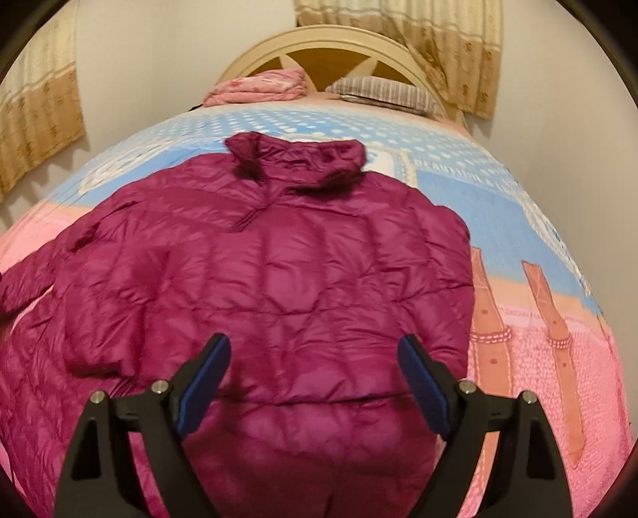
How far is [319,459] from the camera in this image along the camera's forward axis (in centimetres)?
10.3

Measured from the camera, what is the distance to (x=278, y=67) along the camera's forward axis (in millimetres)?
1262

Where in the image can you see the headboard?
(319, 40)

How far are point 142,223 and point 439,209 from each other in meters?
0.32

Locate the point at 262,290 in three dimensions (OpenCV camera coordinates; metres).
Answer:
(-0.037, 0.014, 0.179)

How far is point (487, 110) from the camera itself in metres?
1.04

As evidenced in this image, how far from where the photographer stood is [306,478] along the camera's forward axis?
94 millimetres

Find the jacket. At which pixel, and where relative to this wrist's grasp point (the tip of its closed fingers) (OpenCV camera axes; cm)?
[279, 271], offset (-2.7, -3.7, 6.2)

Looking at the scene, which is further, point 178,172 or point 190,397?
point 178,172

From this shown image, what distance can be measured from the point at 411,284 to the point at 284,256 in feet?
0.34

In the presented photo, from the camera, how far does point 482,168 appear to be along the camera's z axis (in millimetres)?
501

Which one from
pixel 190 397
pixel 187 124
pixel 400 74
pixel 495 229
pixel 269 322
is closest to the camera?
pixel 190 397

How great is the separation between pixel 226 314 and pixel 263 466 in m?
0.10

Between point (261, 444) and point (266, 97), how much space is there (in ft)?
4.61

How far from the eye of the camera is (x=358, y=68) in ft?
3.79

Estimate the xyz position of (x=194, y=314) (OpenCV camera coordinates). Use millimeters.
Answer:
(-85, 30, 161)

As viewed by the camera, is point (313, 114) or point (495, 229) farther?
point (313, 114)

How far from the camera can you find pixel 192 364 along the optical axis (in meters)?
0.08

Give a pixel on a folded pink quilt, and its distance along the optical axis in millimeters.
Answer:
(259, 89), 1046 millimeters

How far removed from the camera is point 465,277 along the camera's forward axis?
0.589ft

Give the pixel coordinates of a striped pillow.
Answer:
(382, 93)
